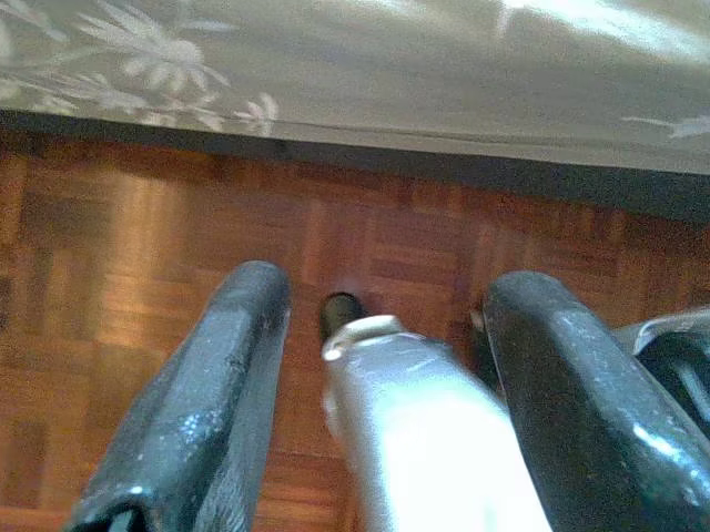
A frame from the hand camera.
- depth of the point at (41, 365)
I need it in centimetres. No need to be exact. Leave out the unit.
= 66
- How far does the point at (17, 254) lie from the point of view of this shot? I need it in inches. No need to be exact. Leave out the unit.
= 26
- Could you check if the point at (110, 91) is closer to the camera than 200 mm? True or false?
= false
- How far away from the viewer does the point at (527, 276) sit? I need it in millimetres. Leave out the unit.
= 95
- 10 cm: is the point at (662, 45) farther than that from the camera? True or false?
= true
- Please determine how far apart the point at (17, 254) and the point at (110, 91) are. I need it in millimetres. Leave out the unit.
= 481
